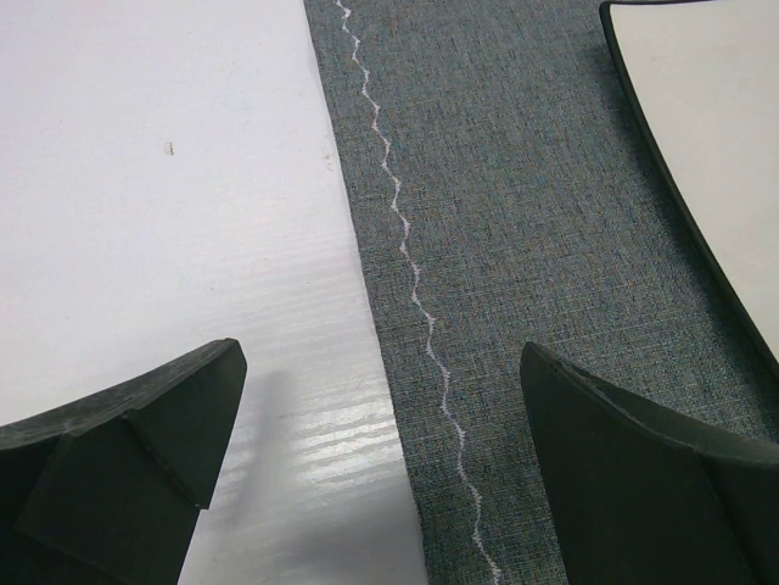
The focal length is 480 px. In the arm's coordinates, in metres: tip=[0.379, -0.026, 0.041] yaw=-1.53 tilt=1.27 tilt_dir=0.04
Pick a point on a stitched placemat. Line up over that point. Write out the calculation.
Stitched placemat: at (515, 216)
Where the gripper would land: (382, 373)
Gap right in the picture ~ 0.055 m
Gap up in the picture ~ 0.068 m
Picture right, in the arm's axes = (cos(yaw), sin(yaw)) = (cos(-1.53), sin(-1.53)) = (0.041, -0.999)
Picture up, in the arm's axes = (-sin(yaw), cos(yaw)) = (0.999, 0.041)
Move = gap right * picture right + gap up * picture up = 0.055 * (0.041, -0.999) + 0.068 * (0.999, 0.041) = (0.070, -0.052) m
Goal = tip + move = (0.379, -0.026) + (0.070, -0.052) = (0.449, -0.078) m
Length of the move = sqrt(0.070**2 + (-0.052)**2) = 0.087 m
Already lined up (within 0.02 m)? 0.087 >= 0.02, so no
